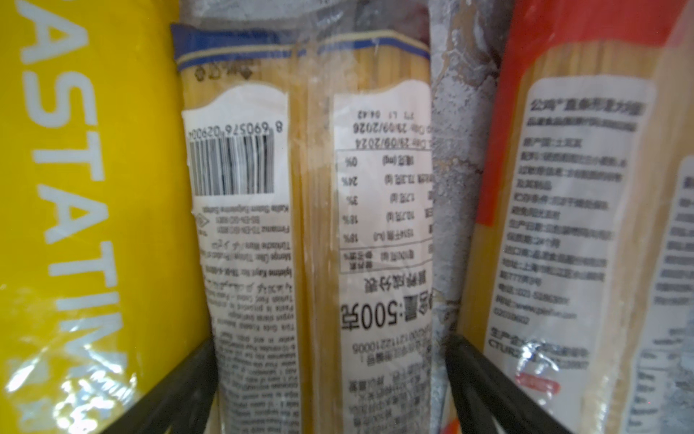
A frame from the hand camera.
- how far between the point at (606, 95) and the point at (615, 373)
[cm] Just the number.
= 9
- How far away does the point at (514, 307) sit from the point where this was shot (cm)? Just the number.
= 9
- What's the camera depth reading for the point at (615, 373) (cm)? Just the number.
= 9
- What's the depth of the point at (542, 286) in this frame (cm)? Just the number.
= 9
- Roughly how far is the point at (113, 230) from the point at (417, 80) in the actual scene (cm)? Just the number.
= 10
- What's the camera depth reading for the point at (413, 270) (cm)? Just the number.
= 8
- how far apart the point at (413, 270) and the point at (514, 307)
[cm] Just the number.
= 5
